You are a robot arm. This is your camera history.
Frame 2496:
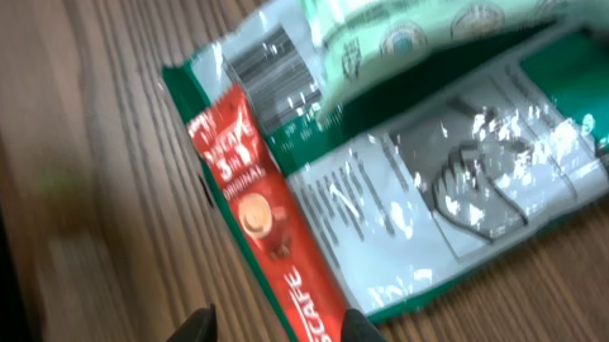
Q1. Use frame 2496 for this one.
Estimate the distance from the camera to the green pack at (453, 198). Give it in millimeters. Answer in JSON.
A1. {"answer_mm": 137}

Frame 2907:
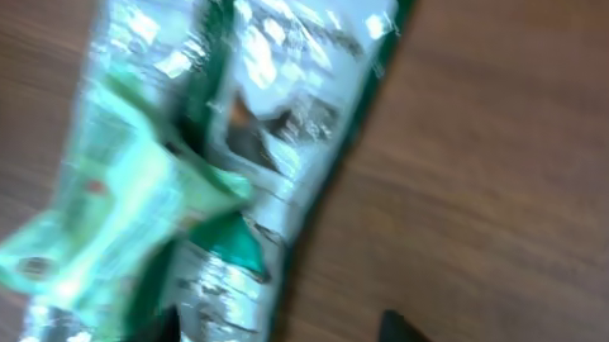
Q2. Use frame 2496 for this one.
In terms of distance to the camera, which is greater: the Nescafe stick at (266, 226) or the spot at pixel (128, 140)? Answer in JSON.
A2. {"answer": "spot at pixel (128, 140)"}

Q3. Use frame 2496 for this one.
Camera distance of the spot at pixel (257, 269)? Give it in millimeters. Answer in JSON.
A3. {"answer_mm": 166}

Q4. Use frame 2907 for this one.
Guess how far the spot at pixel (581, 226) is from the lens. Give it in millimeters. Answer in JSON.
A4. {"answer_mm": 173}

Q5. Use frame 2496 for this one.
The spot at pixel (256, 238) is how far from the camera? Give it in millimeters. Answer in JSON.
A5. {"answer_mm": 157}

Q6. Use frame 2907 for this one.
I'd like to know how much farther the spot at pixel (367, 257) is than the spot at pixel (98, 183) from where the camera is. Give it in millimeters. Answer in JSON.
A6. {"answer_mm": 33}

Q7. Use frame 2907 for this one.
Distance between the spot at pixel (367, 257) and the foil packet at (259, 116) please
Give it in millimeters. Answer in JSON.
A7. {"answer_mm": 81}

